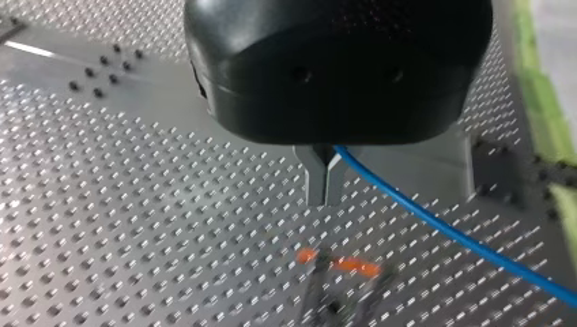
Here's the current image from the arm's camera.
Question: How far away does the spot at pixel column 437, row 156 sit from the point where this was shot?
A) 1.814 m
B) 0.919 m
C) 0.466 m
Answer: C

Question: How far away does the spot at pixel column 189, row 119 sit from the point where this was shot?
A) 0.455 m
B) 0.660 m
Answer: A

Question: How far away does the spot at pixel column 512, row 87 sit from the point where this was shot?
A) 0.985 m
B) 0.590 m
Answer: B

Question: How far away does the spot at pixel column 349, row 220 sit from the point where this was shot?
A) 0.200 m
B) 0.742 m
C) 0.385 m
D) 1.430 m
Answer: C

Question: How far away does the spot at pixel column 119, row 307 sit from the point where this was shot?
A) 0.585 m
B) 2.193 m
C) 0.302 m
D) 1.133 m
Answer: C

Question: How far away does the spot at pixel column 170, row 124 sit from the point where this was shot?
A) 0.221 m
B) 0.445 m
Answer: B

